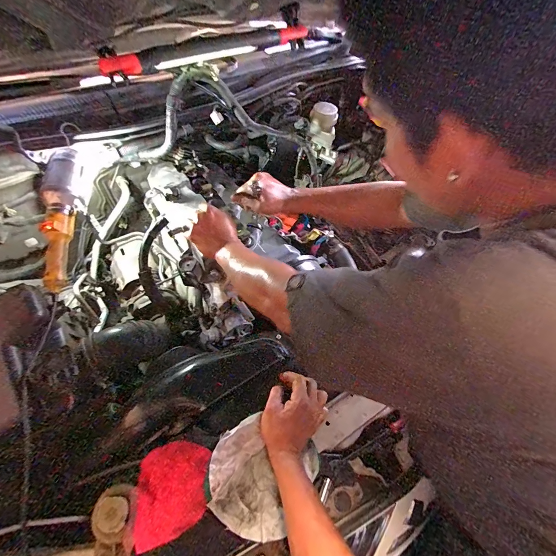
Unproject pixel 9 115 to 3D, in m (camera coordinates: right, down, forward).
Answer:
(-0.582, -0.353, 0.658)

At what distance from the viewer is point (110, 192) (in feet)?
2.996

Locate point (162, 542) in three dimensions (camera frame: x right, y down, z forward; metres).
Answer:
(-0.165, 0.377, 0.433)

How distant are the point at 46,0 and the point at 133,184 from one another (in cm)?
55.8

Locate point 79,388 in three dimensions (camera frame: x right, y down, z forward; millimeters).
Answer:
(-330, 185, 505)

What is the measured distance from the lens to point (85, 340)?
531 millimetres

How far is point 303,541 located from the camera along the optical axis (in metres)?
0.382

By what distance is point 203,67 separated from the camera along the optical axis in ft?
2.242

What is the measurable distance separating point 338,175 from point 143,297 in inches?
33.15

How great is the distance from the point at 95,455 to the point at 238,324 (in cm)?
32.4

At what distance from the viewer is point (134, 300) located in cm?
73.9

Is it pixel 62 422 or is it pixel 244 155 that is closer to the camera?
pixel 62 422

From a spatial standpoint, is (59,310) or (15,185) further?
(15,185)

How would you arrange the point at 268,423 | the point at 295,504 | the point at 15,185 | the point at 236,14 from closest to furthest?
the point at 295,504 → the point at 268,423 → the point at 236,14 → the point at 15,185

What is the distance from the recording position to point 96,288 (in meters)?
0.920

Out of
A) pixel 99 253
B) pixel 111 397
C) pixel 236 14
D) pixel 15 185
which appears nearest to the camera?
pixel 111 397

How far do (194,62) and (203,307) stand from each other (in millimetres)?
541

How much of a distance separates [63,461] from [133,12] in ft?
2.497

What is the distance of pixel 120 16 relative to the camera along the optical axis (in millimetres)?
525

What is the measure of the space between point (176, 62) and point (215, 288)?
479 mm

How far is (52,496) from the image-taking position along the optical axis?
46.7 centimetres

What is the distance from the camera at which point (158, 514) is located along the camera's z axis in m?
0.444

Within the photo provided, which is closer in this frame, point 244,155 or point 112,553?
point 112,553
